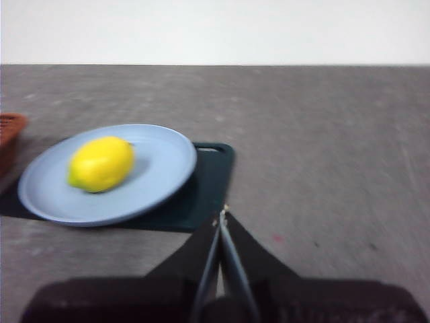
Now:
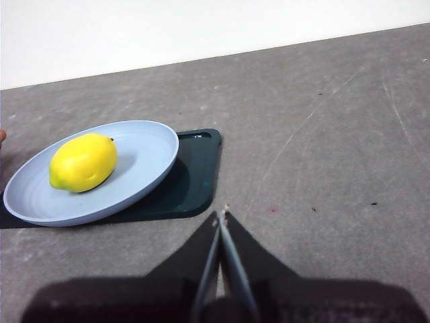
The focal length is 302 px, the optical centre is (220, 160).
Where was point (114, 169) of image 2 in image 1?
[129, 174]
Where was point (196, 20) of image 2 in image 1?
[222, 27]
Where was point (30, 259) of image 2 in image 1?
[39, 253]
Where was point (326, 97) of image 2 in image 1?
[340, 128]
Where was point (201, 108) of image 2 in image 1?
[218, 119]
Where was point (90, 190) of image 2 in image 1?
[103, 192]
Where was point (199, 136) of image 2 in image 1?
[213, 150]
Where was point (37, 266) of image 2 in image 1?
[47, 261]
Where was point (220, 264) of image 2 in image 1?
on the gripper
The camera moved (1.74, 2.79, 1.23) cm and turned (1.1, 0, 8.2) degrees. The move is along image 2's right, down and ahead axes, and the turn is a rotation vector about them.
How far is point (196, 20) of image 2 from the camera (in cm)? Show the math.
Same point in image 1: (222, 27)
Lens distortion: small
Without the rotation = (222, 27) rotated by (-1.1, 0, -8.2) degrees = (204, 35)
Disparity in y = 35 - 20 = 15 px
Pixels from centre = 35 - 160 = -125 px
Depth = (focal length × move down - pixels from centre × move ahead) / disparity = (302 × 2.79 - (-125) × 1.23) / 15 = (842.58 - (-153.75)) / 15 = 996.33 / 15 = 66.4 cm
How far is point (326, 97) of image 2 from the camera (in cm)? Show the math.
Same point in image 1: (340, 128)
Lens distortion: small
Without the rotation = (340, 128) rotated by (-1.1, 0, -8.2) degrees = (334, 117)
Disparity in y = 117 - 97 = 20 px
Pixels from centre = 117 - 160 = -43 px
Depth = (focal length × move down - pixels from centre × move ahead) / disparity = (302 × 2.79 - (-43) × 1.23) / 20 = (842.58 - (-52.89)) / 20 = 895.47 / 20 = 44.8 cm
